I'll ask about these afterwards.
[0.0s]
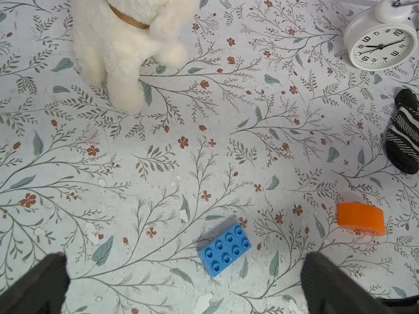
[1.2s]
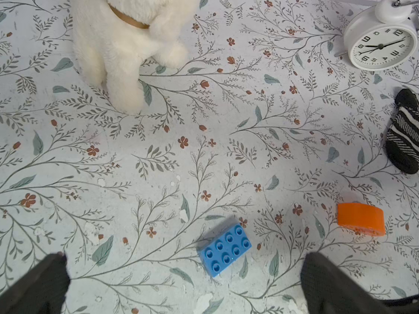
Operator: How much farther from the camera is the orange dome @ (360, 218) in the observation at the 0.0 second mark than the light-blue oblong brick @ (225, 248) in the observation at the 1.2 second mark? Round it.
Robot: 2 inches.
